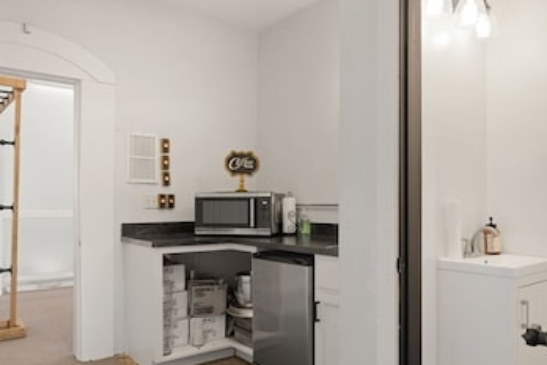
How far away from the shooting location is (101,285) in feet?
10.9

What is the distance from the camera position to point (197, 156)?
153 inches

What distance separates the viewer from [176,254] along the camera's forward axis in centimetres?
363

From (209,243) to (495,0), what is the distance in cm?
230

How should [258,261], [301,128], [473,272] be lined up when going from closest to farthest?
[473,272]
[258,261]
[301,128]

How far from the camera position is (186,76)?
3.85 m

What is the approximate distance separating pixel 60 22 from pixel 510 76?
9.57 ft

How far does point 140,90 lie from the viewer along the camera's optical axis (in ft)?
11.9

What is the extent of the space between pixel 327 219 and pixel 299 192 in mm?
381

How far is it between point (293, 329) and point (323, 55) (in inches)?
79.4

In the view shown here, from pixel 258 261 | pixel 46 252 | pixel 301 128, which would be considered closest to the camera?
pixel 258 261

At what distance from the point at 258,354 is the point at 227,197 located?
44.1 inches

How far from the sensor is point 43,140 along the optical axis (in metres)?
6.40

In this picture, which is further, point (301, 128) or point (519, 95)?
point (301, 128)

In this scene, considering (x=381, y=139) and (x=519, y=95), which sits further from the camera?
(x=519, y=95)

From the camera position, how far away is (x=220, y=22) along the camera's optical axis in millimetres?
4030

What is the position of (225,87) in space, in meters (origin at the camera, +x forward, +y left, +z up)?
(4.05, 0.40, 0.82)

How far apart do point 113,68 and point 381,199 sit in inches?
102

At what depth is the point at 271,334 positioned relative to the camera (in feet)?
9.34

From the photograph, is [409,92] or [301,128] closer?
[409,92]

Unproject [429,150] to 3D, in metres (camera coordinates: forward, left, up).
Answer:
(2.05, -0.71, 0.14)

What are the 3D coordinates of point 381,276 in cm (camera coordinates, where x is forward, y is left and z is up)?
(163, -39, -34)

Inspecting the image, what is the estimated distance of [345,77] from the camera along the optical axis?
1.85m
